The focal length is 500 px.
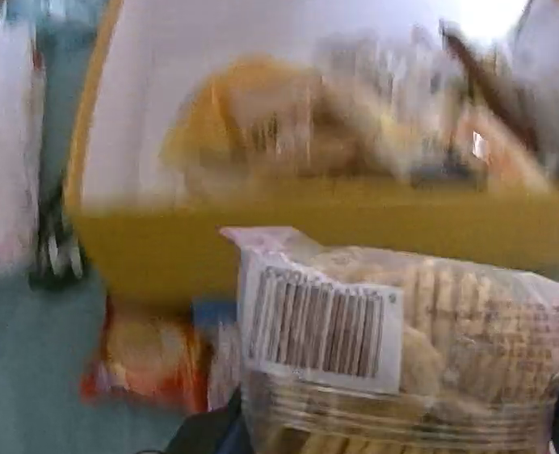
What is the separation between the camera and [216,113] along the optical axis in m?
0.309

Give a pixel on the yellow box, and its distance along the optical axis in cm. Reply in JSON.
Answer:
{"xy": [377, 220], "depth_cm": 21.2}

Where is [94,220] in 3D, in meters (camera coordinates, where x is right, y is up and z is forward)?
(-0.076, 0.003, 0.193)

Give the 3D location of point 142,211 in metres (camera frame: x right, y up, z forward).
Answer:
(-0.054, 0.006, 0.191)

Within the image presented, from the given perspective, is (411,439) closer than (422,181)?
Yes

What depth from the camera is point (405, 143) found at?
0.266 m

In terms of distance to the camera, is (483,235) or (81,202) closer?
(81,202)

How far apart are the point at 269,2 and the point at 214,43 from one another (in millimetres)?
59

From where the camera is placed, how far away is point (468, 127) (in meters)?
0.272

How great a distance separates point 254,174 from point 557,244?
181 millimetres

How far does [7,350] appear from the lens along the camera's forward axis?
27.3cm

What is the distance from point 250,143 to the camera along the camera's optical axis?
0.289m

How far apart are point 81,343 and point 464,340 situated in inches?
9.95

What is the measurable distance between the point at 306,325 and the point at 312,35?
1.142 feet

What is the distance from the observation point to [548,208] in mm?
216

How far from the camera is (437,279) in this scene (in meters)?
0.091

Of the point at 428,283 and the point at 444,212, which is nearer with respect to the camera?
the point at 428,283

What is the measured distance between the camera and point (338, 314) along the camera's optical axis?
3.51 inches

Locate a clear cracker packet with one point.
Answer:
(401, 374)
